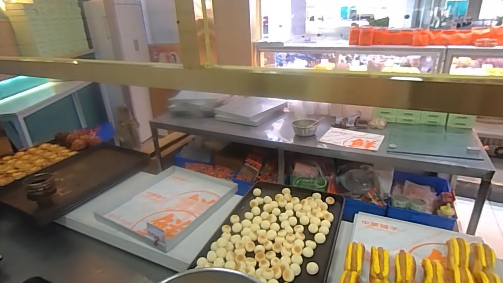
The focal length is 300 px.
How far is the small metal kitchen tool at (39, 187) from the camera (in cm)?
124.6
